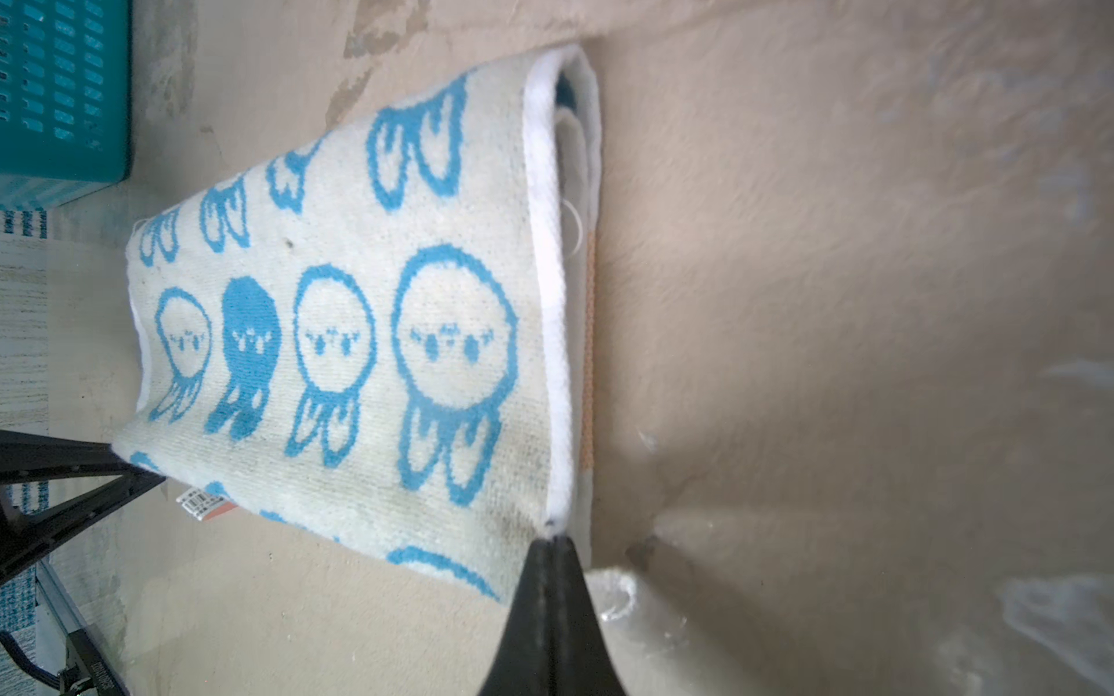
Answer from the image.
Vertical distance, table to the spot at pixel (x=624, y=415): 0 cm
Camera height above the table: 10 cm
